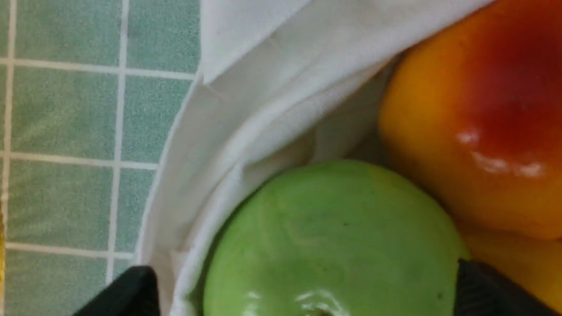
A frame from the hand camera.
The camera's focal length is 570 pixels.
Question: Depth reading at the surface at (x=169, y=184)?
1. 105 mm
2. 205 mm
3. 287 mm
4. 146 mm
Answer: 2

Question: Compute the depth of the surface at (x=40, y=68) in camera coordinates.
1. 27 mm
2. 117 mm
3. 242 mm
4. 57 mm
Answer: 3

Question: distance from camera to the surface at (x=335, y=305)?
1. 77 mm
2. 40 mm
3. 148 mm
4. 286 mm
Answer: 3

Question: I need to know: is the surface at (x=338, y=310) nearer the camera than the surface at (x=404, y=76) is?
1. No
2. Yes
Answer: 2

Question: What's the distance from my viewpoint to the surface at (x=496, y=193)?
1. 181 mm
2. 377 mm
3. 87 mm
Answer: 1

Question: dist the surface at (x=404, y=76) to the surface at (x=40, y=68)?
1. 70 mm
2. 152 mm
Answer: 2

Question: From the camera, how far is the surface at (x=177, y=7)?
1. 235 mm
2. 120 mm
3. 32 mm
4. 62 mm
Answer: 1

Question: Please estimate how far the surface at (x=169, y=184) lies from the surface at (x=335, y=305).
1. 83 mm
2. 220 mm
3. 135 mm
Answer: 1

